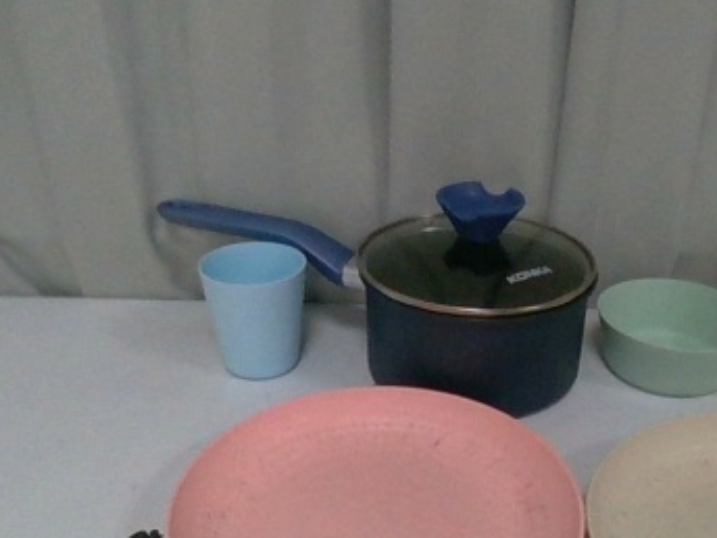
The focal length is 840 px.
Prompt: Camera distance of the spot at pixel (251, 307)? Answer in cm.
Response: About 58.8 centimeters.

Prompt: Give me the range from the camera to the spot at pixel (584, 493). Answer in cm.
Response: About 49.4 centimeters.

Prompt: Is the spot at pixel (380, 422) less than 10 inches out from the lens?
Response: No.

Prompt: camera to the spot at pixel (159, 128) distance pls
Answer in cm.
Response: About 65.4 centimeters.

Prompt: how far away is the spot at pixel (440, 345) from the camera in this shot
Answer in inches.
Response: About 21.4 inches.

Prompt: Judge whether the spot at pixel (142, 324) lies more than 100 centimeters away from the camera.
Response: No.

